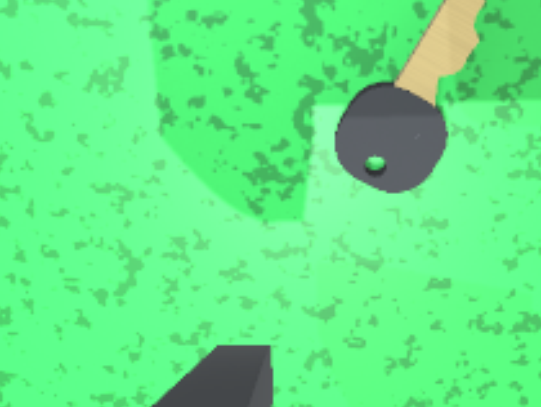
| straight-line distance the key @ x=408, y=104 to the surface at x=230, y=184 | 3.7 centimeters |
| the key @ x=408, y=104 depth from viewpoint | 11.6 centimeters |
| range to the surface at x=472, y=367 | 14.2 centimeters |
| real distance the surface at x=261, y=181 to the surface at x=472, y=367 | 5.8 centimeters |
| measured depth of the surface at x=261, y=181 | 13.0 centimeters |
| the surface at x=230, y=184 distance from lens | 13.1 centimeters |
